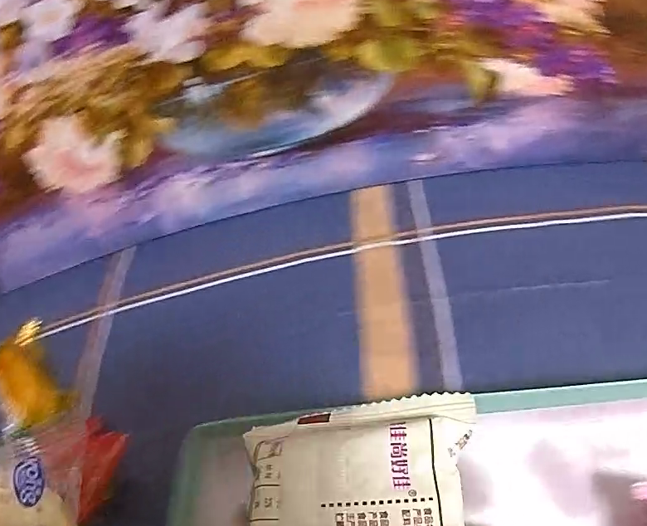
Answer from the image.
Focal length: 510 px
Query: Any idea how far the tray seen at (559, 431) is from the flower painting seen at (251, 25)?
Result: The distance is about 11.8 in.
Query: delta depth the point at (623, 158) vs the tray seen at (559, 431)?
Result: Close to 5.0 in.
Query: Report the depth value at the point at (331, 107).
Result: It's about 13.5 in away.
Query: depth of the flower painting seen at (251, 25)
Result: It's about 12.2 in away.
